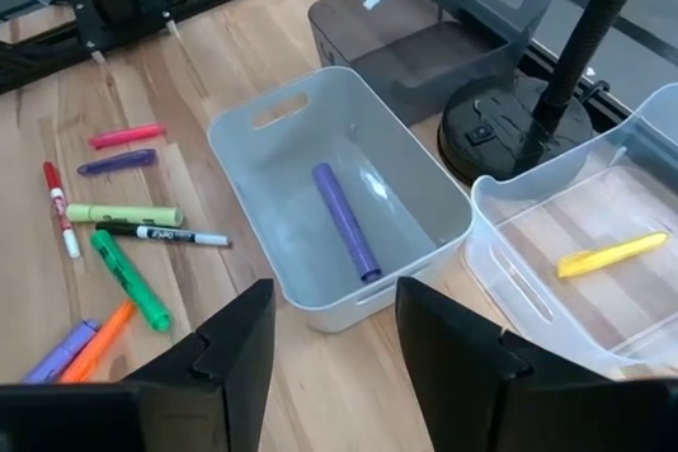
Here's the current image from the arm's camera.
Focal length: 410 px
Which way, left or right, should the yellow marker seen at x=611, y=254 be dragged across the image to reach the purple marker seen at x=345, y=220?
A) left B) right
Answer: A)
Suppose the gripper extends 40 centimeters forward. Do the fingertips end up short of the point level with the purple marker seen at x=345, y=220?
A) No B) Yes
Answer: A)
